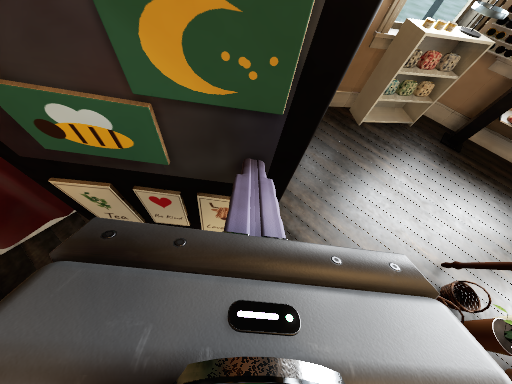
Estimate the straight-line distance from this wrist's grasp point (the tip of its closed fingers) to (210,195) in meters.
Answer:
0.08

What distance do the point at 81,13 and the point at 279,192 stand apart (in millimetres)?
215

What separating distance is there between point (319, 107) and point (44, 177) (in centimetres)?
33.7

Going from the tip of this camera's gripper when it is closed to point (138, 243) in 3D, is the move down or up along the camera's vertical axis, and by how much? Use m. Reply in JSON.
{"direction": "down", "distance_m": 0.040}

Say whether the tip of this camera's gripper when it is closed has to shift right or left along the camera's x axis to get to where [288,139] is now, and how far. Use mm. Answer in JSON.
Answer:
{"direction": "right", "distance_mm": 33}

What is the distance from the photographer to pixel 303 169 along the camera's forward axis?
1.61m

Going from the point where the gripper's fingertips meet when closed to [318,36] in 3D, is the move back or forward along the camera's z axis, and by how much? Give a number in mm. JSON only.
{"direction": "back", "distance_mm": 95}

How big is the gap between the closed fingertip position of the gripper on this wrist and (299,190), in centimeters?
132.8

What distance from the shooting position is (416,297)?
2.62 inches

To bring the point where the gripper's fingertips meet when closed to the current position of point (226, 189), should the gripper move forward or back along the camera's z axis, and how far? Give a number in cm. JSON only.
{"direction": "forward", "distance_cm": 4.6}

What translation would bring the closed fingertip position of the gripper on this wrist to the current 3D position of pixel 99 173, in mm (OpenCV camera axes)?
(-184, 1, 31)

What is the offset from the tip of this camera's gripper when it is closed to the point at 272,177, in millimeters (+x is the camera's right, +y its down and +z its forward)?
(23, 6, 19)

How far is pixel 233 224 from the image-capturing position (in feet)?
0.33

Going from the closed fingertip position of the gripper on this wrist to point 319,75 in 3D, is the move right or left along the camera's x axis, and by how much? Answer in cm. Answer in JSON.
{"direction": "right", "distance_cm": 4.5}

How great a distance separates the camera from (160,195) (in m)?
0.26

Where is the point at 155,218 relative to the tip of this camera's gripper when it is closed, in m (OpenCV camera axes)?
(-0.163, 0.067, 0.122)

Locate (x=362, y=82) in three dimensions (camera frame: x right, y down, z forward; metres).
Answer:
(1.062, -1.092, 1.972)

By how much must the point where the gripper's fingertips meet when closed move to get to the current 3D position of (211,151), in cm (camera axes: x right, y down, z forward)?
(-4.0, -1.7, -1.3)

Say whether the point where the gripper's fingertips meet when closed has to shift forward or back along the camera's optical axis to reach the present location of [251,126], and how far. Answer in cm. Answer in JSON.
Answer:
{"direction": "back", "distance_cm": 4.1}
